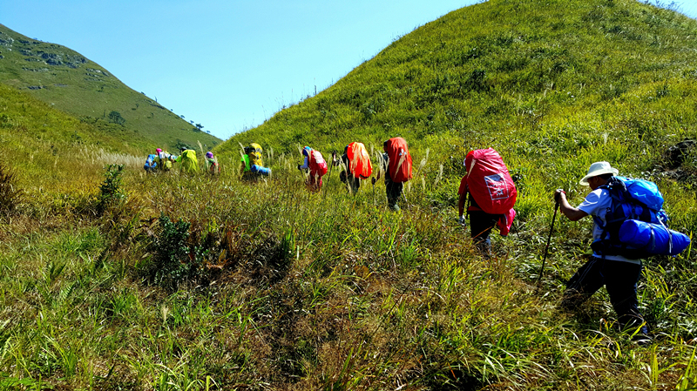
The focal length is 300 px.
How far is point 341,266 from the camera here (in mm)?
3303

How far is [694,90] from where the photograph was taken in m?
8.41

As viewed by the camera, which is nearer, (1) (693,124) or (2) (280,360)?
(2) (280,360)

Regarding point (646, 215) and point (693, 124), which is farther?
point (693, 124)

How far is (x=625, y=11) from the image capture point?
58.7ft

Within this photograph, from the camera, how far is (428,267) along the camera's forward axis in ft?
10.9

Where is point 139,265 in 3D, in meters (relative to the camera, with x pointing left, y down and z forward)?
(2.19, 0.73, 3.18)

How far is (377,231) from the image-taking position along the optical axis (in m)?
3.78

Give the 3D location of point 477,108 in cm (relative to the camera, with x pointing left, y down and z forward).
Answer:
(-547, -368, 1277)

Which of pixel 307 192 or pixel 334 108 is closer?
pixel 307 192

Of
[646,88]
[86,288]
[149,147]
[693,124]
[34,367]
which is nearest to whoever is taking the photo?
[34,367]

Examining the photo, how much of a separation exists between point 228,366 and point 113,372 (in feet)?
2.31

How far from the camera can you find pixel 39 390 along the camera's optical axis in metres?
1.65

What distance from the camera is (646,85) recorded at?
10.0 m

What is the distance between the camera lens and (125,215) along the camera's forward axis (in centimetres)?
396

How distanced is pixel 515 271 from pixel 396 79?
15.7 meters

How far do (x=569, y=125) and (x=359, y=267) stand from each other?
817 centimetres

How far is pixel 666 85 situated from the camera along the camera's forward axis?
30.0 ft

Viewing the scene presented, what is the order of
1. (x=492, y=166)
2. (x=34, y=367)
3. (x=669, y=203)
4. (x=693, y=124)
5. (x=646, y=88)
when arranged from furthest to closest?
1. (x=646, y=88)
2. (x=693, y=124)
3. (x=669, y=203)
4. (x=492, y=166)
5. (x=34, y=367)

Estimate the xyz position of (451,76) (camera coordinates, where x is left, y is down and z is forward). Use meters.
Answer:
(-5.44, -6.29, 15.94)

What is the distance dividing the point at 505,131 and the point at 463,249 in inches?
298

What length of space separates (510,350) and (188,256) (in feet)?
10.4

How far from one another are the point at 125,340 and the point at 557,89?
14.9 meters
